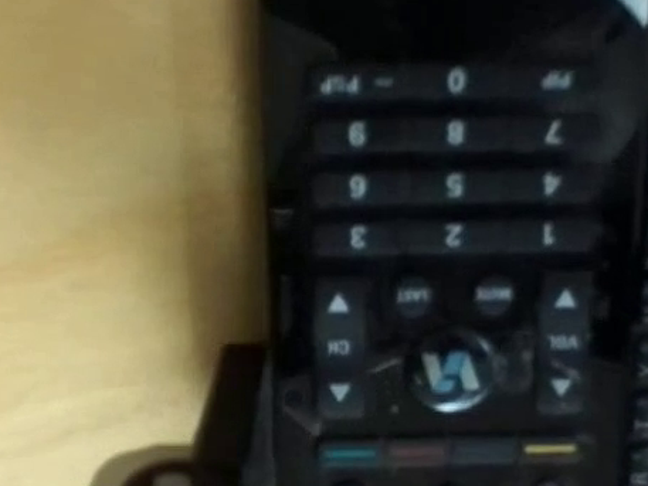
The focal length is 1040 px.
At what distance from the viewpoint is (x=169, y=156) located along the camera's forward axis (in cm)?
15.3

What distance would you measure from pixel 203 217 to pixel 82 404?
33mm

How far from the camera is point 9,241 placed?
0.483 feet

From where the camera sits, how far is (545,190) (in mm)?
150

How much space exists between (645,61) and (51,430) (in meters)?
0.10

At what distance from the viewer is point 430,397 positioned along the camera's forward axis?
0.15 meters

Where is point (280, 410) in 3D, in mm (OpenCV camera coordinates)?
(-6, 25, 155)

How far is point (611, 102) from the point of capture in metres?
0.15

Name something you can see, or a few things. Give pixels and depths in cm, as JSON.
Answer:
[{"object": "black remote", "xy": [455, 186], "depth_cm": 14.8}]

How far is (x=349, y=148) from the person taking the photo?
0.15m

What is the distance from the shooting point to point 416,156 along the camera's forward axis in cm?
14.7

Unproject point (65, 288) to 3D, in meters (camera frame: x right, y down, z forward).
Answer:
(-0.037, 0.007, 0.152)

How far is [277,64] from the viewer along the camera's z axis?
0.473 feet

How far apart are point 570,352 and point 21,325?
3.19 inches

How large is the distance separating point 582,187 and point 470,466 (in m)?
0.05
